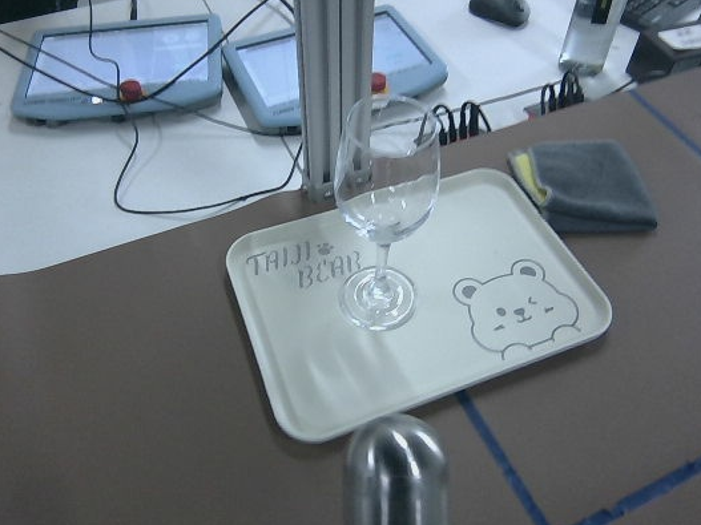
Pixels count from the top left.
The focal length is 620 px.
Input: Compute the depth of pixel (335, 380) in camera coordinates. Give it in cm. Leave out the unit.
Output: 52.9
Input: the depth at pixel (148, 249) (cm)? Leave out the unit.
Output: 63.1
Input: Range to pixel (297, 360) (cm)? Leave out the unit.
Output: 54.2
